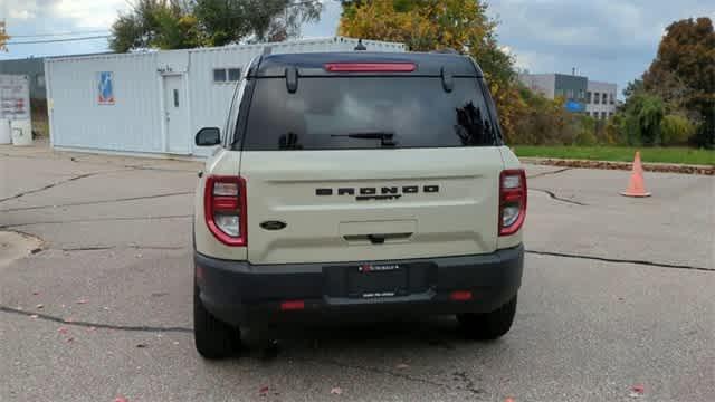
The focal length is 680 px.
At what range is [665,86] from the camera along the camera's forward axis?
39.1 m

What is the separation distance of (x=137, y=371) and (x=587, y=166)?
547 inches

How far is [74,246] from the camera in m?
7.86

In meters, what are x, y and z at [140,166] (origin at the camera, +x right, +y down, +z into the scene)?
(-5.49, -0.86, 17.17)

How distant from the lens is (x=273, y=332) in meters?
4.80

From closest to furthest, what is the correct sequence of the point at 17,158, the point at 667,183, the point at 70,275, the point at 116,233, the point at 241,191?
the point at 241,191 < the point at 70,275 < the point at 116,233 < the point at 667,183 < the point at 17,158

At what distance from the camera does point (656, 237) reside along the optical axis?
26.8 ft

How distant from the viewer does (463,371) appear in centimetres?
417

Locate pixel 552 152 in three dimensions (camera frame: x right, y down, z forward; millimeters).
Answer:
(5304, -1322, 18484)

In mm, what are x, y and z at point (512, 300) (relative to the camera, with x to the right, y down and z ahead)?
(1006, 650, 4418)

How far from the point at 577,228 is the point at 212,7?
2853 centimetres

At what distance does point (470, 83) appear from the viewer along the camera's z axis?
4004mm

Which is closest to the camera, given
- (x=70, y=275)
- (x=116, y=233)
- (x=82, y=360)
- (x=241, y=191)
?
(x=241, y=191)

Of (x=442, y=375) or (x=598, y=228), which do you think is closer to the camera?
(x=442, y=375)

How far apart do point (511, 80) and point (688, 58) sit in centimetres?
2145

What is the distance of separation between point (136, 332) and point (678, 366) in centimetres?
365

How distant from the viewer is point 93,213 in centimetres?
1012

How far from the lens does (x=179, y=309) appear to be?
212 inches

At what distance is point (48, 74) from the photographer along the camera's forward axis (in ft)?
72.4

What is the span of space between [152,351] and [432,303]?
1.97 meters

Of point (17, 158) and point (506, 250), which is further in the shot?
point (17, 158)

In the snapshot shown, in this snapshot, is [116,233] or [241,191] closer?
[241,191]

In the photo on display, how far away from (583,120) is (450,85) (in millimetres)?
31350
